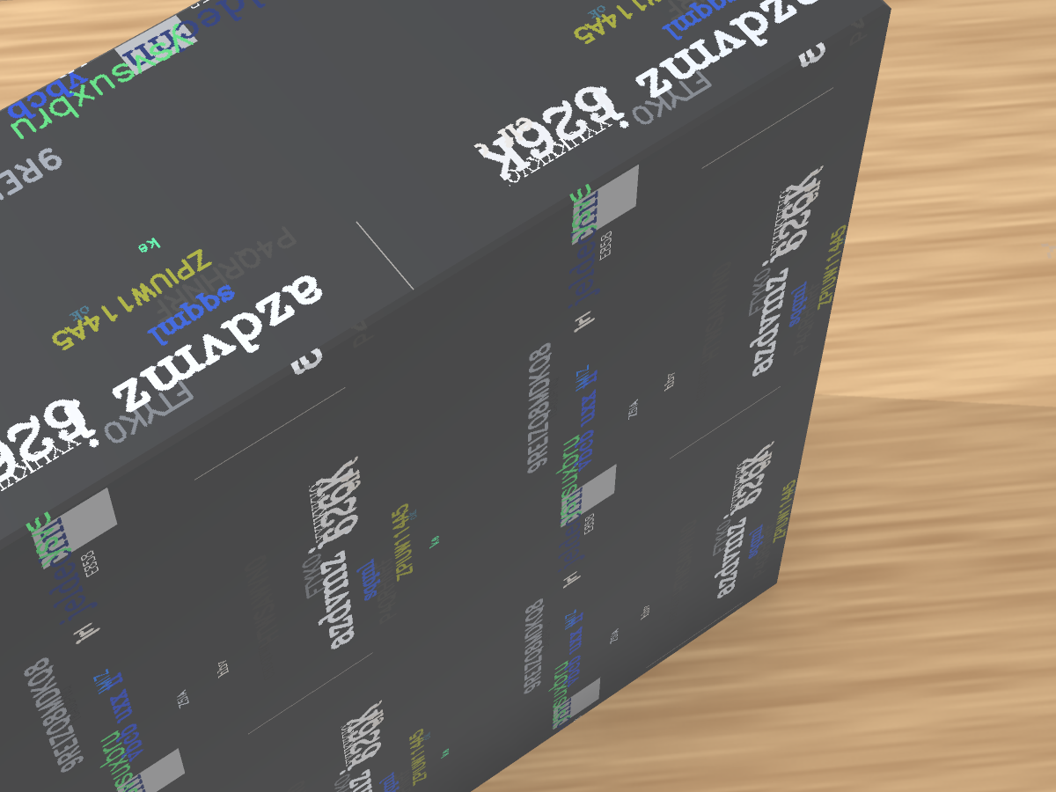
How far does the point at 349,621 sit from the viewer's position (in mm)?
425

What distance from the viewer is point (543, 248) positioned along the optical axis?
0.372m

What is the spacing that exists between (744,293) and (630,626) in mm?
104

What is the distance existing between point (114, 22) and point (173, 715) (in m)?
0.253

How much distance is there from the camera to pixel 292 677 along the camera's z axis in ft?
1.402

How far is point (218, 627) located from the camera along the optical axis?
0.397 m

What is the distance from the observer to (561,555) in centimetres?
46.1

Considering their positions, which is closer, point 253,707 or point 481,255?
point 481,255

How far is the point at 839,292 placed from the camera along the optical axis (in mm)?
583

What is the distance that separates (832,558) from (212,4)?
0.219 metres

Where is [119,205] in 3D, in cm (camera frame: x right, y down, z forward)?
(-5.6, -2.6, 36.5)

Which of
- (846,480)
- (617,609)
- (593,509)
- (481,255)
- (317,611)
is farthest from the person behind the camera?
(846,480)

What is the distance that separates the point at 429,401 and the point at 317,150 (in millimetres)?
41

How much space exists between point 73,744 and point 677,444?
0.393ft

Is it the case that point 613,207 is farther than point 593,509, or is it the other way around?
point 593,509

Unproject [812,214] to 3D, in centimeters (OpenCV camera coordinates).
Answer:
(4.5, -2.9, 42.1)

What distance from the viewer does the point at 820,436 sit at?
56.5 centimetres

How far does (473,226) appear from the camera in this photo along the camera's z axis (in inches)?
14.33

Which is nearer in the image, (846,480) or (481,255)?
(481,255)

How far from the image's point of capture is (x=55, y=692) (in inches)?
14.91

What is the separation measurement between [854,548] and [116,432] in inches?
9.41

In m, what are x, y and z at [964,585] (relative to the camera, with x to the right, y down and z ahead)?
(0.090, 0.039, 0.548)

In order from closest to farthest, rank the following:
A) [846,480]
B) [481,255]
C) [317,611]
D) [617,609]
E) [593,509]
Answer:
[481,255], [317,611], [593,509], [617,609], [846,480]
